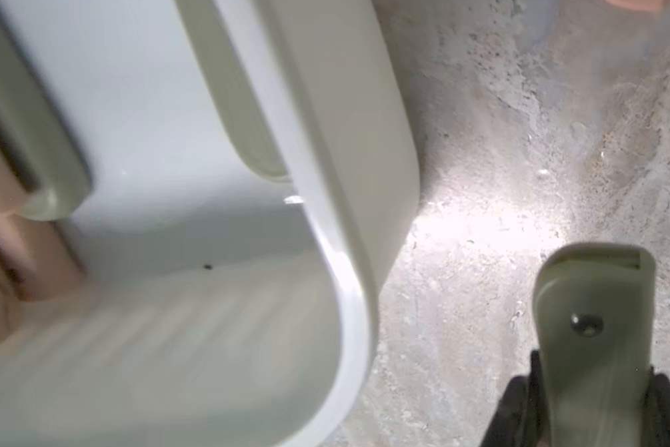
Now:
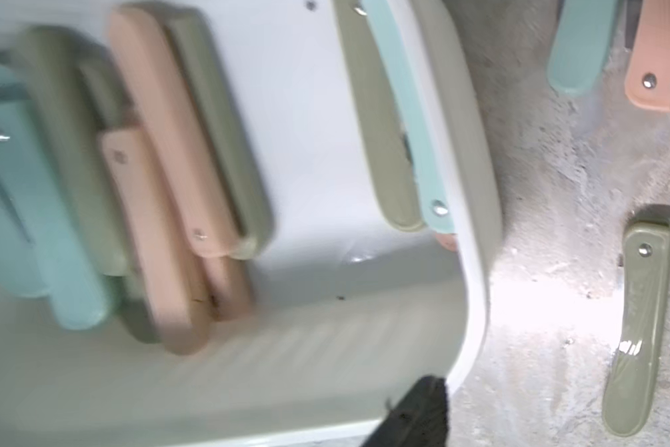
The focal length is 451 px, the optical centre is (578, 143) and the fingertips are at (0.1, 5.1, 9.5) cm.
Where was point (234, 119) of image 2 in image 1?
out of view
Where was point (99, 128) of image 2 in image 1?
out of view
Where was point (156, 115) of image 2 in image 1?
out of view
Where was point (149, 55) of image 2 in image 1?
out of view
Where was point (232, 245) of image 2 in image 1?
[14, 202]
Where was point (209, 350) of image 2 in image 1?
[20, 340]
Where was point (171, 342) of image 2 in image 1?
out of view
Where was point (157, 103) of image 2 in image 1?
out of view
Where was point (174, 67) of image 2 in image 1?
out of view
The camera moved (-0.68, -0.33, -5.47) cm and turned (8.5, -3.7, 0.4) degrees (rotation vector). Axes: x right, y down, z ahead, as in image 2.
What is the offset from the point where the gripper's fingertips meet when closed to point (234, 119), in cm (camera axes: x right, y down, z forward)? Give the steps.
Same point in image 1: out of view, so can't triangulate
Depth by eye ≈ 19.2 cm
Right of the camera = (x - centre x) × depth / focal length = (234 - 578) × 19.2 / 451 = -14.6 cm
Down from the camera = (y - centre y) × depth / focal length = (119 - 143) × 19.2 / 451 = -1.0 cm
From the fingertips = (right, down, depth) - fingertips = (-14.6, -1.0, 19.2) - (0.1, 5.1, 9.5) = (-14.7, -6.1, 9.7) cm
Between the fingers? no
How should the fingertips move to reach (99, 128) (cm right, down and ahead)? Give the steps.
Same point in image 1: out of view, so can't triangulate
Depth by eye ≈ 19.1 cm
Right of the camera = (x - centre x) × depth / focal length = (99 - 578) × 19.1 / 451 = -20.3 cm
Down from the camera = (y - centre y) × depth / focal length = (128 - 143) × 19.1 / 451 = -0.6 cm
From the fingertips = (right, down, depth) - fingertips = (-20.3, -0.6, 19.1) - (0.1, 5.1, 9.5) = (-20.4, -5.7, 9.6) cm
Between the fingers? no
